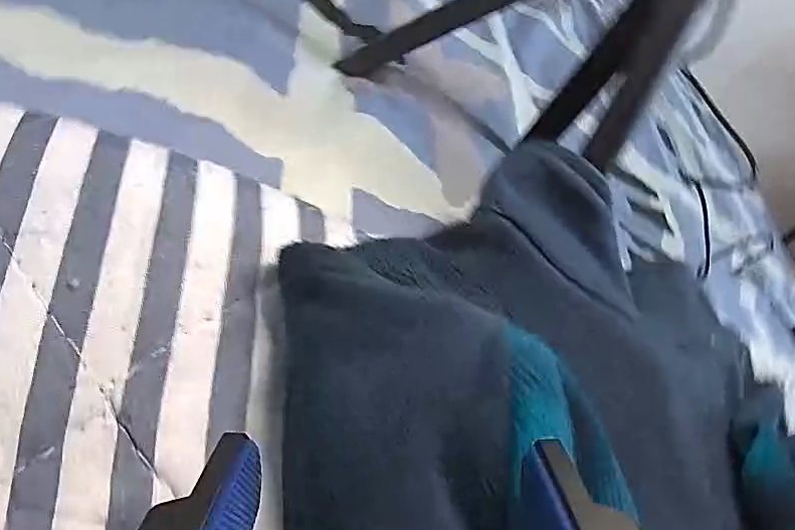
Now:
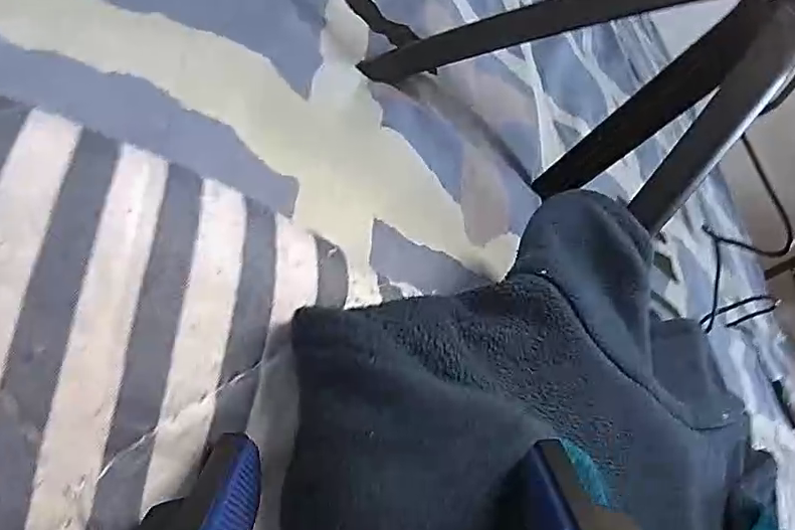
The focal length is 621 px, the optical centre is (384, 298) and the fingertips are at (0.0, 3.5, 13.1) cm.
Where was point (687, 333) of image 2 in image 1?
[668, 268]
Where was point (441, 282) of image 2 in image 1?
[415, 231]
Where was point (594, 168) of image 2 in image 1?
[557, 127]
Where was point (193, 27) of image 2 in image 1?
[183, 47]
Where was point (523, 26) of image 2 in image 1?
[467, 8]
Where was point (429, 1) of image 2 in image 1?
[394, 1]
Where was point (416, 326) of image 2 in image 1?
[386, 260]
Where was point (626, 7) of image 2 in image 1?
out of view
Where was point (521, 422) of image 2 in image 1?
[495, 340]
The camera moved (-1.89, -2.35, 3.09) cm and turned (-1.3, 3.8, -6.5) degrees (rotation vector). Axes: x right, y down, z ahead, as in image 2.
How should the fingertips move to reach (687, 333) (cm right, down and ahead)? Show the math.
Same point in image 1: (668, 268)
Lens distortion: too large to triangulate
Depth by eye ≈ 28.9 cm
Right of the camera ≈ 15.5 cm
Down from the camera ≈ 1.8 cm
Offset = (right, down, depth) - fingertips = (15.5, 1.8, 28.9) - (0.0, 3.5, 13.1) = (15.5, -1.7, 15.8) cm
Would closing now pinch that exact spot? no
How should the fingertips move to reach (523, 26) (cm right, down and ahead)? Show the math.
Same point in image 1: (467, 8)
Lens distortion: large, but it mostly cancels out here
With the camera's turn undone = (467, 8) rotated by (1.3, -3.8, 6.5) degrees = (459, 2)
Shift in x = 459 - 523 = -64 px
Pixels from centre = 459 - 384 = 75 px
Depth = (focal length * move right - pixels from centre * move ahead) / shift = (621 * (-1.89) - 75 * 3.09) / (-64) = (-1173.69 - 231.75) / (-64) = -1405.44 / (-64) = 22.0 cm
Right of the camera ≈ 5.4 cm
Down from the camera ≈ -10.5 cm
Offset = (right, down, depth) - fingertips = (5.4, -10.5, 22.0) - (0.0, 3.5, 13.1) = (5.4, -14.0, 8.9) cm
Would closing now pinch that exact spot? no
